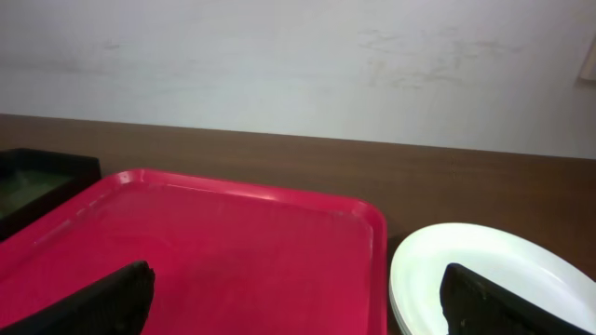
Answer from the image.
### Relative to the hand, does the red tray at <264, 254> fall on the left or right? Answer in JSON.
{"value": "left"}

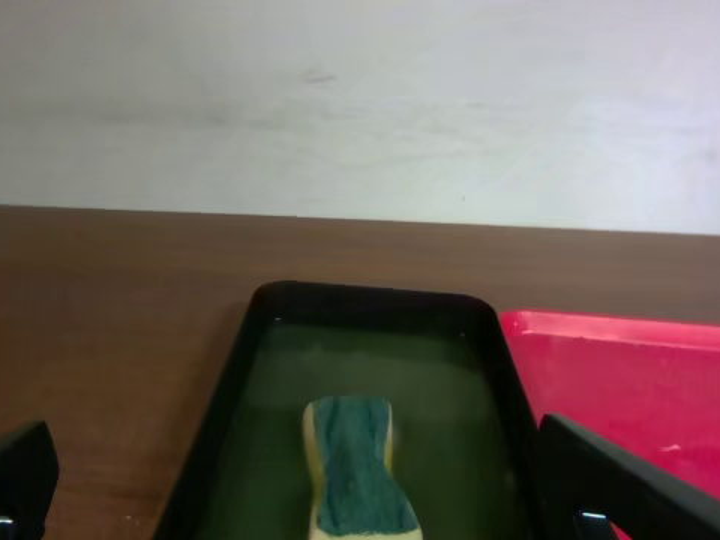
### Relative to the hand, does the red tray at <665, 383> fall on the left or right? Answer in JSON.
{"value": "right"}

